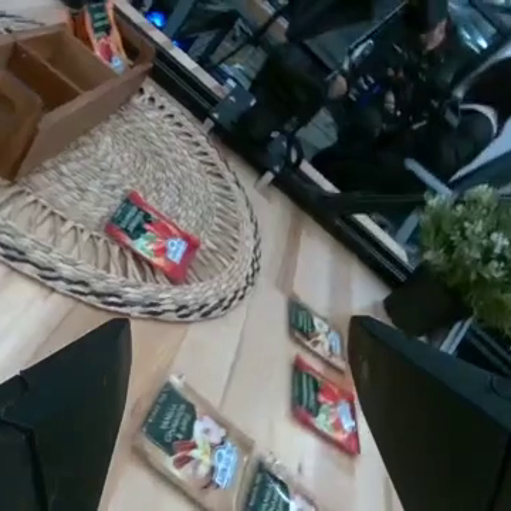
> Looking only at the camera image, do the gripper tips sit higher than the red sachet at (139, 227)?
No.
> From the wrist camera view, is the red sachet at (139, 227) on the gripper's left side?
Yes.
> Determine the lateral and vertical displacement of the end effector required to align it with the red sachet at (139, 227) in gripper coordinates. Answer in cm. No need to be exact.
Left by 6 centimetres; down by 5 centimetres.
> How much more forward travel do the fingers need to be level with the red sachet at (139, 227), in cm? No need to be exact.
About 27 centimetres.
